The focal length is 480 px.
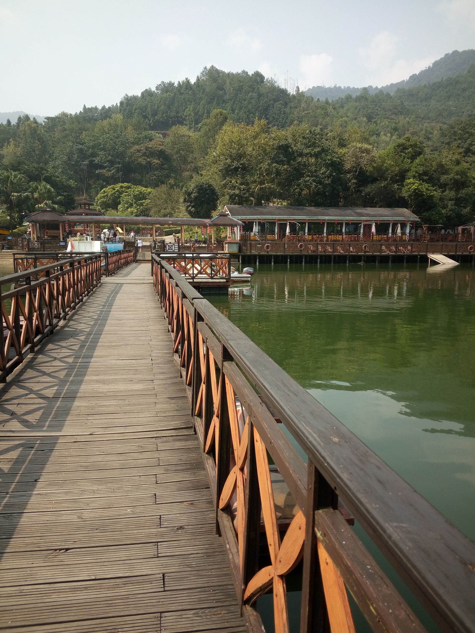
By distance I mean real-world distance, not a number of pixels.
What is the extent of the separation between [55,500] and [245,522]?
139 centimetres

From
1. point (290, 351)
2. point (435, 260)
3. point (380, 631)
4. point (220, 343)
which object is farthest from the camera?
point (435, 260)

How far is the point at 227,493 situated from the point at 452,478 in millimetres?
4136

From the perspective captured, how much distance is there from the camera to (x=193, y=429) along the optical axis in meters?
3.66

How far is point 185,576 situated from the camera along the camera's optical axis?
6.87ft

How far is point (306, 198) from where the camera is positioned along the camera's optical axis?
45312mm

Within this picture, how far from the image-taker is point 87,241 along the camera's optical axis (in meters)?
20.6

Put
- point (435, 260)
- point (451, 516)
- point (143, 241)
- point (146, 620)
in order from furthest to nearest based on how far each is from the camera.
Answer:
point (143, 241) → point (435, 260) → point (451, 516) → point (146, 620)

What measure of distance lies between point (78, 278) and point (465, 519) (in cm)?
815

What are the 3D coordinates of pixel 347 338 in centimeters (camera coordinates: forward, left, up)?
(1247, -284, -57)

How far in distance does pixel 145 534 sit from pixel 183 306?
231cm

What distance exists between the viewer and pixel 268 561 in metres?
3.18

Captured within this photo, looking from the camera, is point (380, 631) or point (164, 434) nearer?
point (380, 631)

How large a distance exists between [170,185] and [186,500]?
2802 inches

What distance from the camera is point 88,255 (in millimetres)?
12789

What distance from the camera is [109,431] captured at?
143 inches

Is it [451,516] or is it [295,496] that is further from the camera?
[451,516]

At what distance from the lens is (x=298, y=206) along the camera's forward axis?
145ft

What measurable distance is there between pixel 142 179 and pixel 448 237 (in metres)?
52.5

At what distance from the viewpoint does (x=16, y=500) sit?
8.79 ft

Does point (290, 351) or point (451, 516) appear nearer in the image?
point (451, 516)

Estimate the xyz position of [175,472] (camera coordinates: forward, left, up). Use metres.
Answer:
(3.03, 0.39, -0.98)

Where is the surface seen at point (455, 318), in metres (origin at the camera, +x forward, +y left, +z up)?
(15.33, -6.93, -0.07)
